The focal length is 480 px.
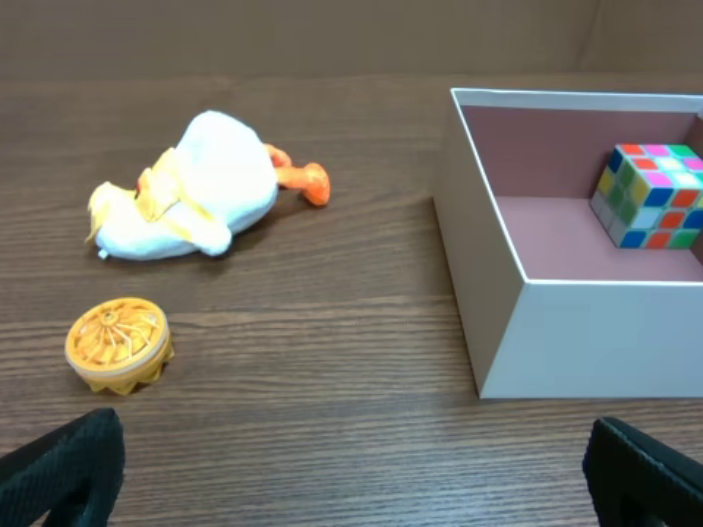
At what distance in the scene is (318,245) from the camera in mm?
348

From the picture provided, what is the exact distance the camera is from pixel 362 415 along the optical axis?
0.818ft

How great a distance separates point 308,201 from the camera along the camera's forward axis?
386 mm

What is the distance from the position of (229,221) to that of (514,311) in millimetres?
193

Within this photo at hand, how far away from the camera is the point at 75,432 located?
0.08 meters

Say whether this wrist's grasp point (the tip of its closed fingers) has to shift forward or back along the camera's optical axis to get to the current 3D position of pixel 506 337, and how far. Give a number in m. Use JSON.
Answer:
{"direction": "forward", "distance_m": 0.130}

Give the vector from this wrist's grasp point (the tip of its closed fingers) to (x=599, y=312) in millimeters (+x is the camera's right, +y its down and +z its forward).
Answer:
(112, -12, 117)

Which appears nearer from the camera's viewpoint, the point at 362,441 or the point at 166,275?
the point at 362,441

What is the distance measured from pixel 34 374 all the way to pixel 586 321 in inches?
11.36

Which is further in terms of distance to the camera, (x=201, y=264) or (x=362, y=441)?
(x=201, y=264)

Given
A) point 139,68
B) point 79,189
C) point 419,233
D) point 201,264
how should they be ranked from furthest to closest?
1. point 139,68
2. point 79,189
3. point 419,233
4. point 201,264

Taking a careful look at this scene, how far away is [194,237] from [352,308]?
0.364 feet

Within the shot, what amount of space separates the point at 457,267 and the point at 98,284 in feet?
0.77

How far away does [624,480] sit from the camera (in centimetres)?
8.1

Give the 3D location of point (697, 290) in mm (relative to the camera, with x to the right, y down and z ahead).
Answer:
(149, 12, 200)

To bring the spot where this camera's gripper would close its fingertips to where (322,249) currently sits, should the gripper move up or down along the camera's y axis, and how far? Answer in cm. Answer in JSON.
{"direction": "up", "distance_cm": 4.4}

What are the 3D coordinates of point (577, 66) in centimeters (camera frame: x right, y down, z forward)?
(29.0, -25.3, 60.3)

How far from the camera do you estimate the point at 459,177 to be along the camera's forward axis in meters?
0.31

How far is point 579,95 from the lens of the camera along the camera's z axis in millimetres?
335

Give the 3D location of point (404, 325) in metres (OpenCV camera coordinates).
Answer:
(0.033, 0.039, 0.294)

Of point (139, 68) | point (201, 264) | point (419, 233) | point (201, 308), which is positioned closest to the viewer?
point (201, 308)

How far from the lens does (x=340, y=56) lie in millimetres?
564

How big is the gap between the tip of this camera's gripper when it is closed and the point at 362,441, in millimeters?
154

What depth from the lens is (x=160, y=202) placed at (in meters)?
0.30

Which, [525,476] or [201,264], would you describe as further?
[201,264]

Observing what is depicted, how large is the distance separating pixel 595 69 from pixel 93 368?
0.65 m

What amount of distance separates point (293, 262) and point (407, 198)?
4.66 inches
